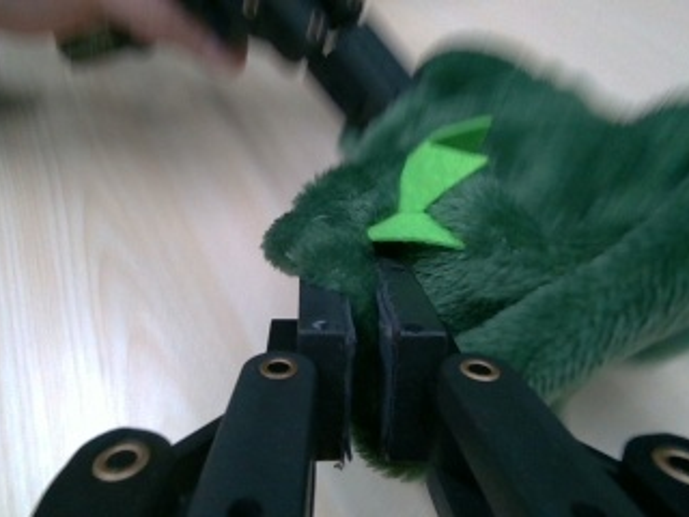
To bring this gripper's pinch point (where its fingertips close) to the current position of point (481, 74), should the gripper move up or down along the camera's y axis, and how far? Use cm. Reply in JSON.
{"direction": "up", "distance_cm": 7.2}

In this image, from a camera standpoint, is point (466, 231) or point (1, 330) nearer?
point (466, 231)

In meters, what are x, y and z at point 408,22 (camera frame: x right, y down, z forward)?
(0.038, -0.145, 0.292)

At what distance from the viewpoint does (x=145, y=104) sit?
251mm

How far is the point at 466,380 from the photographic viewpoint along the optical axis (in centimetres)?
6.9

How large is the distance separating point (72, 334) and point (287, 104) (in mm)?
154

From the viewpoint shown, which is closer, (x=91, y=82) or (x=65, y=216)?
(x=65, y=216)

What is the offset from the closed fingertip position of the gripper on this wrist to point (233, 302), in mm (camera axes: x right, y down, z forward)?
(-42, 9, 67)

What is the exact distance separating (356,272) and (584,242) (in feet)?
0.16

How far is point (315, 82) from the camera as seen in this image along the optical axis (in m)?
0.17

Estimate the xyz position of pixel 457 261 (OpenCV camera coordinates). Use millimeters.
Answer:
(23, 1, 100)

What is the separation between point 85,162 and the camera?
0.738 ft

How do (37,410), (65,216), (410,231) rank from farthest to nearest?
(65,216), (37,410), (410,231)

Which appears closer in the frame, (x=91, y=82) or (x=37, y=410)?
(x=37, y=410)

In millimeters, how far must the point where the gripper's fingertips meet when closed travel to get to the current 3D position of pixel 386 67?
91

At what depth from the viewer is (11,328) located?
0.566 ft

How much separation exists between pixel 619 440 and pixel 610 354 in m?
0.08

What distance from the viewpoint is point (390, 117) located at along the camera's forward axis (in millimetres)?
153

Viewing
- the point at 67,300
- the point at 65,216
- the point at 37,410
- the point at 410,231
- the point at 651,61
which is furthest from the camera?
the point at 651,61

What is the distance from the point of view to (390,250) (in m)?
0.10

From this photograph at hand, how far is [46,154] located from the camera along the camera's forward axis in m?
0.23

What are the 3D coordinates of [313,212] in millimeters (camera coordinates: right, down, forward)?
(-7, -11, 108)

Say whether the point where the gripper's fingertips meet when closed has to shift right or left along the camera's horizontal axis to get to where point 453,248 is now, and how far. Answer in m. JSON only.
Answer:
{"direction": "right", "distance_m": 0.024}

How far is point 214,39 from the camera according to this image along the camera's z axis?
15.1 centimetres

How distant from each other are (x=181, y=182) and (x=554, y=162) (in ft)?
0.53

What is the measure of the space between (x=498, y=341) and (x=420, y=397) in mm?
21

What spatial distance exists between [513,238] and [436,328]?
0.04 meters
